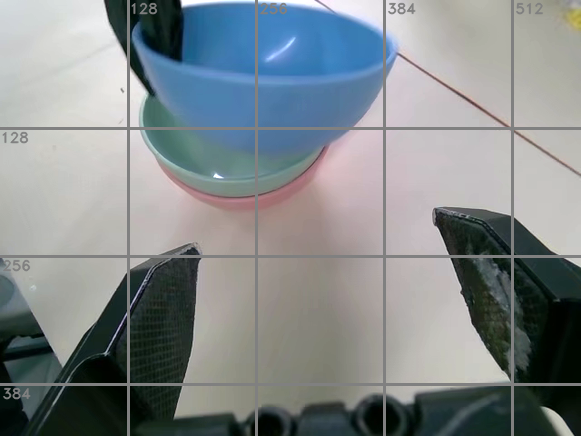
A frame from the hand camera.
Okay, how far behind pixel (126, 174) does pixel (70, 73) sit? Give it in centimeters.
4.9 centimetres
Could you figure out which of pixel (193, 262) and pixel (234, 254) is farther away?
pixel (234, 254)
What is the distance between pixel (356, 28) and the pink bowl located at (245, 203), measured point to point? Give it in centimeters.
13.1 centimetres
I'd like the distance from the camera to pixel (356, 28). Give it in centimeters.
21.6 centimetres
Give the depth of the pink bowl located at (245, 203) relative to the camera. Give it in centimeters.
24.9 centimetres
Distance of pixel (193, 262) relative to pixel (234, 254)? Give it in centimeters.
15.5 centimetres
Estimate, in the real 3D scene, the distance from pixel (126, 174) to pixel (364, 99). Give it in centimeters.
19.7 centimetres
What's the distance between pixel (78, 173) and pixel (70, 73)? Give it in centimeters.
11.6 centimetres
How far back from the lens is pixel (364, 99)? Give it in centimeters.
16.4 centimetres
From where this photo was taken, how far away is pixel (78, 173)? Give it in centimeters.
27.8 centimetres
